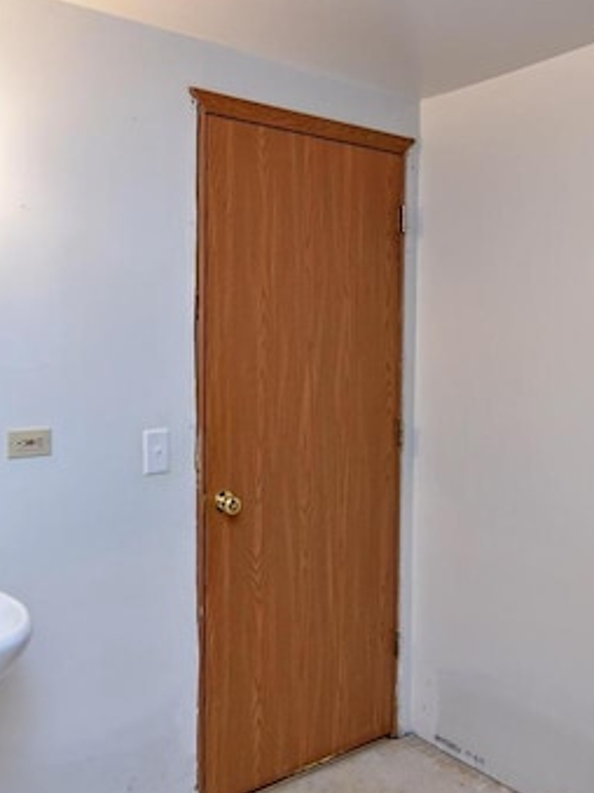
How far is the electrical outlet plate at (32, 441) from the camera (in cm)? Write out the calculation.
Edge pixels: (6, 445), (52, 441)
Real size ≈ 11.9 cm
Size in pixels = sqrt((52 - 6)^2 + (445 - 441)^2) = 46 px
Focal length ≈ 720 px
Distance = focal length * real size / size in pixels = 720 * 11.9 / 46 = 186.3 cm
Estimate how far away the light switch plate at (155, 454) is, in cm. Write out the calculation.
Edge pixels: (155, 428), (155, 475)
Real size ≈ 13.5 cm
Size in pixels = 475 - 428 = 47 px
Distance = focal length * real size / size in pixels = 720 * 13.5 / 47 = 206.8 cm
